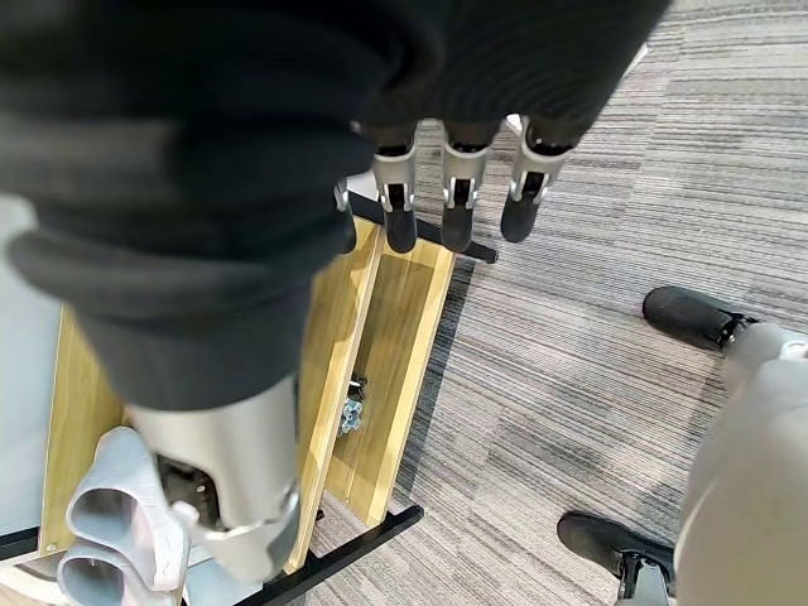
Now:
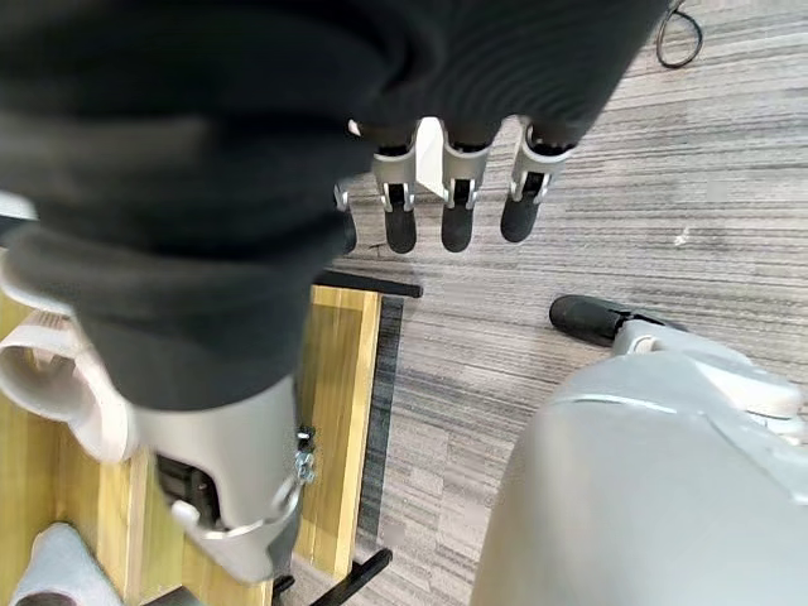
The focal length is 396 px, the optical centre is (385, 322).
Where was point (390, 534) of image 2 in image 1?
[424, 493]
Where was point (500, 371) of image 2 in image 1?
[571, 354]
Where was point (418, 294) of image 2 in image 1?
[492, 259]
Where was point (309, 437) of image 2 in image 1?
[360, 386]
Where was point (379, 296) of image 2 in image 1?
[454, 255]
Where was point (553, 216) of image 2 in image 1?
[667, 192]
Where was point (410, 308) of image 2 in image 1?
[481, 273]
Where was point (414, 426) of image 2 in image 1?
[465, 394]
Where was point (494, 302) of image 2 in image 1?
[579, 279]
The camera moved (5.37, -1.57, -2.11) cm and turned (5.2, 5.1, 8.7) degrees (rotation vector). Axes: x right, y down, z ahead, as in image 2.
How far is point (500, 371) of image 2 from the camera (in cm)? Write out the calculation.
Same point in image 1: (571, 354)
Lens distortion: small
Without the rotation = (571, 354) rotated by (-5.2, -5.1, -8.7) degrees = (536, 363)
Disparity in x = 536 - 500 = 36 px
Pixels from centre = 536 - 385 = 151 px
Depth = (focal length * move right - pixels from centre * move ahead) / disparity = (396 * 5.37 - 151 * (-2.11)) / 36 = (2126.52 - (-318.61)) / 36 = 2445.13 / 36 = 67.9 cm
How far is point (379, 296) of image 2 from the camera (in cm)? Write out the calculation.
Same point in image 1: (454, 255)
Lens distortion: small
Without the rotation = (454, 255) rotated by (-5.2, -5.1, -8.7) degrees = (410, 285)
Disparity in x = 410 - 379 = 31 px
Pixels from centre = 410 - 385 = 25 px
Depth = (focal length * move right - pixels from centre * move ahead) / disparity = (396 * 5.37 - 25 * (-2.11)) / 31 = (2126.52 - (-52.75)) / 31 = 2179.27 / 31 = 70.3 cm
